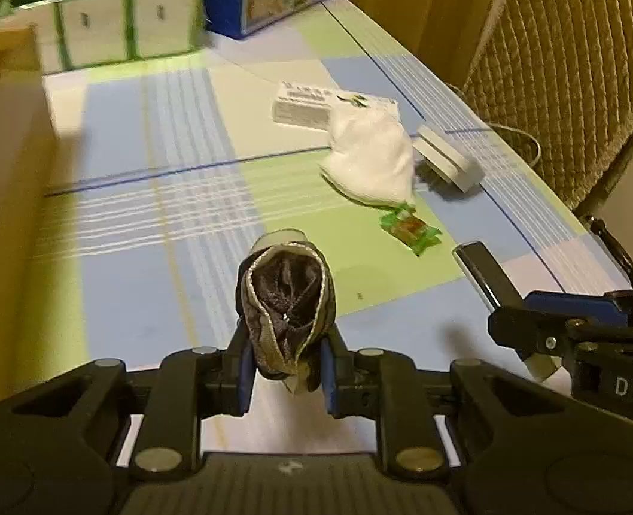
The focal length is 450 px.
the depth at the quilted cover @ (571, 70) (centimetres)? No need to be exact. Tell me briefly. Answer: About 73 centimeters from the camera.
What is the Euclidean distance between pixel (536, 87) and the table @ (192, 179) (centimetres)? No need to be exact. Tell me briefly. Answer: Somewhere around 79 centimeters.
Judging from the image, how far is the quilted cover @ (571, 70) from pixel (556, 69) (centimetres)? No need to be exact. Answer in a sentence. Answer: The distance is about 4 centimeters.
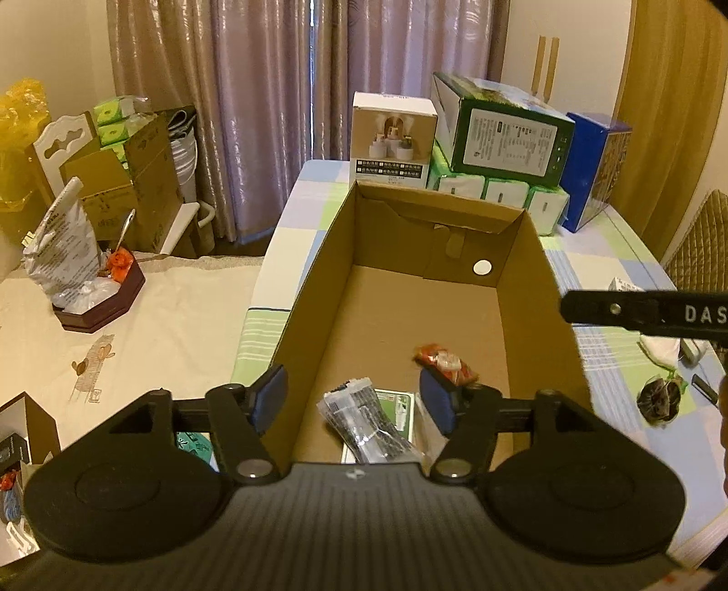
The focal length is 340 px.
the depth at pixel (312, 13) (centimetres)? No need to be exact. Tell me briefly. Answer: About 104 centimeters from the camera.
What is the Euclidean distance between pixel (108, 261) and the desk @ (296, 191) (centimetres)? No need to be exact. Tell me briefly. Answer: Somewhere around 63 centimeters.
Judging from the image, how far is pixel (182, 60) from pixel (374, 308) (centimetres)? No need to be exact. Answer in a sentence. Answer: The distance is about 154 centimeters.
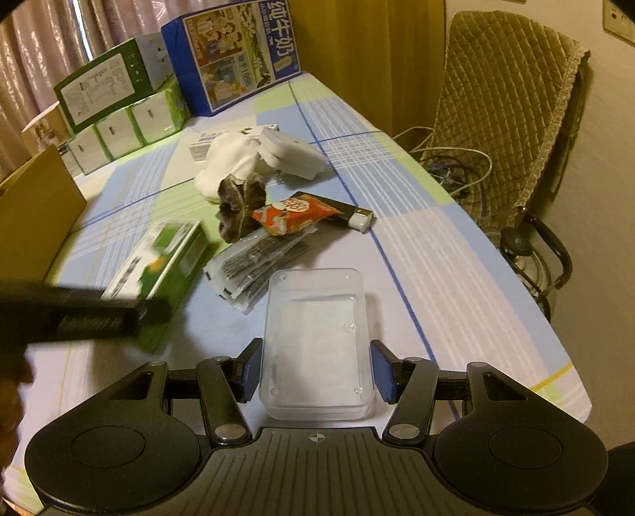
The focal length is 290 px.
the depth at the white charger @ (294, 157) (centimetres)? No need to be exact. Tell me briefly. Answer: About 27 centimeters from the camera.
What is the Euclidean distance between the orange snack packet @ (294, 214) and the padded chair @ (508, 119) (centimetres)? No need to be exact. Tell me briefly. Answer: Somewhere around 64 centimeters.
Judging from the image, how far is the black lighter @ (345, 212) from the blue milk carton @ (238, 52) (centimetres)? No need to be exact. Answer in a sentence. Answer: The distance is about 49 centimeters.
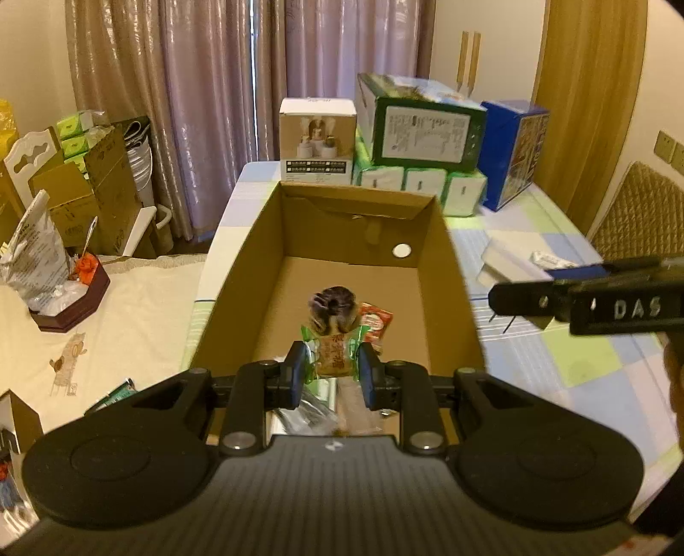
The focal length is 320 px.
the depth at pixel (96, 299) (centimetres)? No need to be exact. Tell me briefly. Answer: About 74 centimeters from the camera.
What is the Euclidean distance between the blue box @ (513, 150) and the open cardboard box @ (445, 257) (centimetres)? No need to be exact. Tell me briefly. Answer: Somewhere around 38 centimeters.
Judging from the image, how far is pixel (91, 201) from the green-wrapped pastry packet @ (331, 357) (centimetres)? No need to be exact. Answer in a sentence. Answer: The distance is about 105 centimeters.
